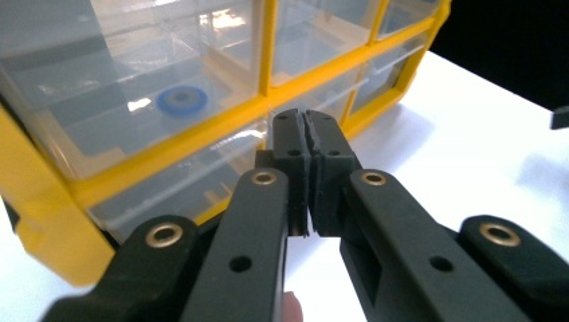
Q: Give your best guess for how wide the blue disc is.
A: 16 millimetres.
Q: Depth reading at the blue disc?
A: 148 millimetres.
